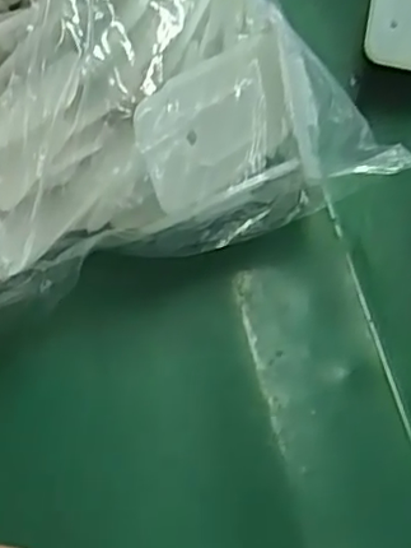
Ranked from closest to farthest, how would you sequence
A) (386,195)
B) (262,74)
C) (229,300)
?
(262,74), (229,300), (386,195)

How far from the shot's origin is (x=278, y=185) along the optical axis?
0.29 meters

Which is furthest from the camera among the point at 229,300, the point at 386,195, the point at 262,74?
the point at 386,195

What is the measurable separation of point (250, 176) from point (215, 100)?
0.03m

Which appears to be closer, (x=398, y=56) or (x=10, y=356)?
(x=10, y=356)

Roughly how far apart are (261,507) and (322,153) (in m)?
0.14

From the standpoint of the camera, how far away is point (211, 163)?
274mm

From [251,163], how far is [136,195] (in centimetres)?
4.5

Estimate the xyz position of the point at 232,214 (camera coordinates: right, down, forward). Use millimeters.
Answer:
(10, -22, 291)

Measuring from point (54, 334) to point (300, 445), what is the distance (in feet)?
0.36

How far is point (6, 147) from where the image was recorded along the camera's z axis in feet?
0.93

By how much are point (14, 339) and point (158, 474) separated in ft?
0.27

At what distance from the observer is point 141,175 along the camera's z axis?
0.868ft

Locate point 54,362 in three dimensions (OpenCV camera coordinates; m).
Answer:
(-0.062, 0.036, 0.294)

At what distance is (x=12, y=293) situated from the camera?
280 mm

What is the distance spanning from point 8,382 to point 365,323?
14.8 cm

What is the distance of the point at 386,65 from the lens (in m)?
0.35

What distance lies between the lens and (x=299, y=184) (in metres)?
0.30

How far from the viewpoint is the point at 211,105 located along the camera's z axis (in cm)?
26.7

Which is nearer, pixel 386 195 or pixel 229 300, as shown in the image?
pixel 229 300

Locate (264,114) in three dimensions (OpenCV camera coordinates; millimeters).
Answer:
(21, -57, 278)

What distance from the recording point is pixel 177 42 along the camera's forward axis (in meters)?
0.26

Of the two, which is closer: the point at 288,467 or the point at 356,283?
the point at 288,467
